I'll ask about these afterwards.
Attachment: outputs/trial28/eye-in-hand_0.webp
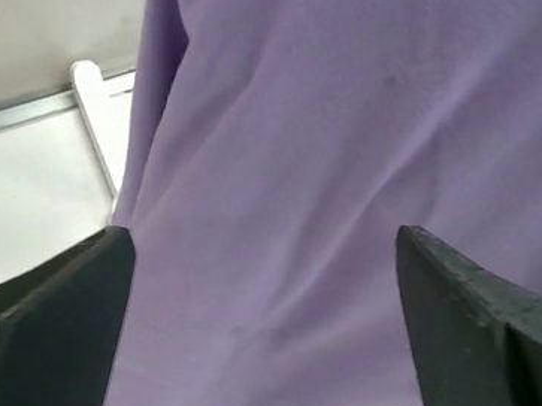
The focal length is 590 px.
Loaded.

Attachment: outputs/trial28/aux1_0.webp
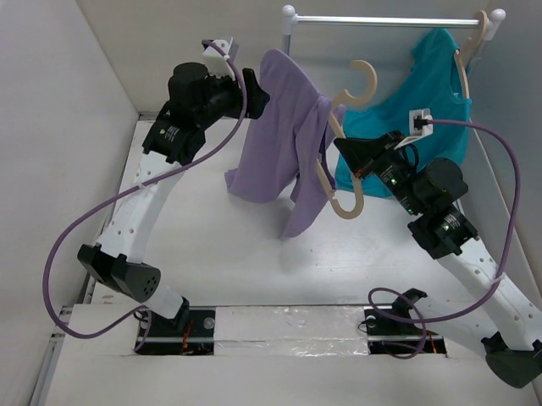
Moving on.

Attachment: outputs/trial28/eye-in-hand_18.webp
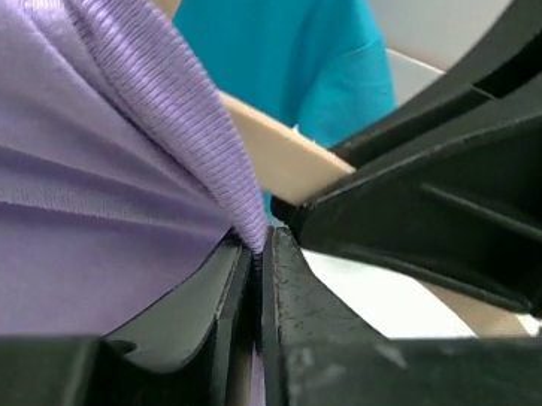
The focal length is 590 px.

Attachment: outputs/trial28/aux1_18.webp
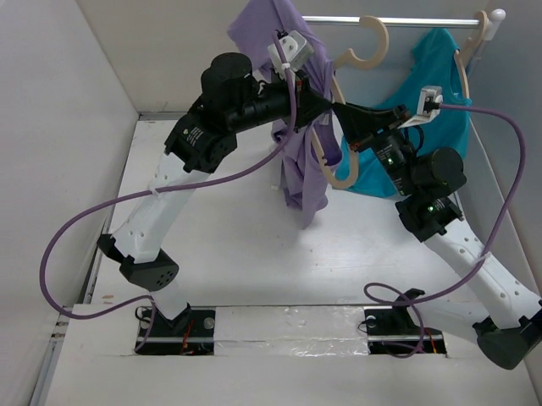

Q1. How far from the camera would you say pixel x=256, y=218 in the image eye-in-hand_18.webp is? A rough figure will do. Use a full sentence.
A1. The distance from the camera to pixel x=256, y=218 in the image eye-in-hand_18.webp is 13 centimeters.

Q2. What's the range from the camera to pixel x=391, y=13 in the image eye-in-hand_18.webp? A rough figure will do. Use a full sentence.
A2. The camera sees pixel x=391, y=13 in the image eye-in-hand_18.webp at a depth of 71 centimeters.

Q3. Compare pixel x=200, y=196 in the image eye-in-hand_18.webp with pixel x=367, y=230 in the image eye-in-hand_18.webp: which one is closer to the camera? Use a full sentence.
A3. Between pixel x=200, y=196 in the image eye-in-hand_18.webp and pixel x=367, y=230 in the image eye-in-hand_18.webp, the one closer to the camera is pixel x=200, y=196 in the image eye-in-hand_18.webp.

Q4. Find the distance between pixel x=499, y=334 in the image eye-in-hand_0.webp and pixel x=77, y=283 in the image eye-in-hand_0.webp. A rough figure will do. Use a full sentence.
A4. As the crow flies, pixel x=499, y=334 in the image eye-in-hand_0.webp to pixel x=77, y=283 in the image eye-in-hand_0.webp is 8 centimeters.

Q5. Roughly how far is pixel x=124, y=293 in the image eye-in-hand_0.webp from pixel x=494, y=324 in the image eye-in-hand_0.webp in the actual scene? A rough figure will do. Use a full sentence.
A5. In the real scene, pixel x=124, y=293 in the image eye-in-hand_0.webp and pixel x=494, y=324 in the image eye-in-hand_0.webp are separated by 9 centimeters, point to point.

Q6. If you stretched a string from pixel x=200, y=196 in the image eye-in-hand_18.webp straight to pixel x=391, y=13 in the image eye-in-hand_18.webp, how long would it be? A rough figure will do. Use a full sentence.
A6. Pixel x=391, y=13 in the image eye-in-hand_18.webp lies at a distance from pixel x=200, y=196 in the image eye-in-hand_18.webp of about 65 centimeters.

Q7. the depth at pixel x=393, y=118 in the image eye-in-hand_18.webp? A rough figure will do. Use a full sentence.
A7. From where the picture was taken, pixel x=393, y=118 in the image eye-in-hand_18.webp is about 17 centimeters away.

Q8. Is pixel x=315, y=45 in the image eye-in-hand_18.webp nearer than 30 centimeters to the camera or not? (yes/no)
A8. No.

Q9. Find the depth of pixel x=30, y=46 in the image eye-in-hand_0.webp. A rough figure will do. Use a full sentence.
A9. The camera is separated from pixel x=30, y=46 in the image eye-in-hand_0.webp by 58 centimeters.

